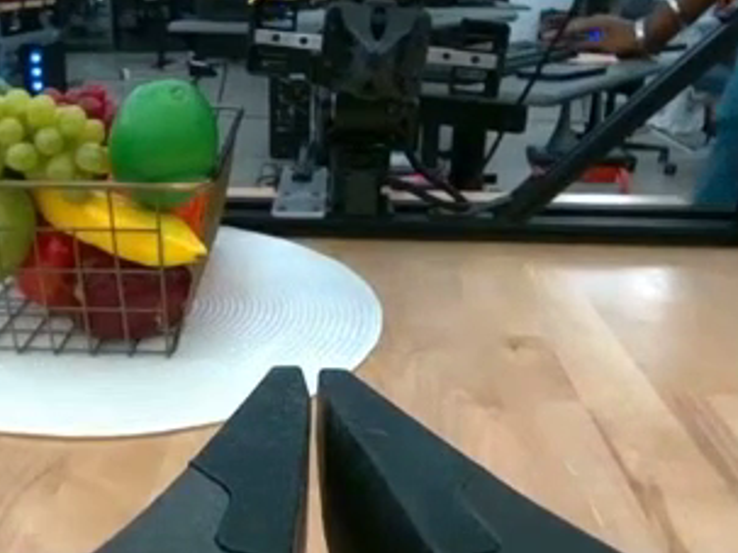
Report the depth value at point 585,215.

About 81.2 cm

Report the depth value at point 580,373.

About 52.5 cm

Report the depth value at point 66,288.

About 51.3 cm

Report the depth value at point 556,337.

About 57.5 cm

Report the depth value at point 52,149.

About 45.2 cm

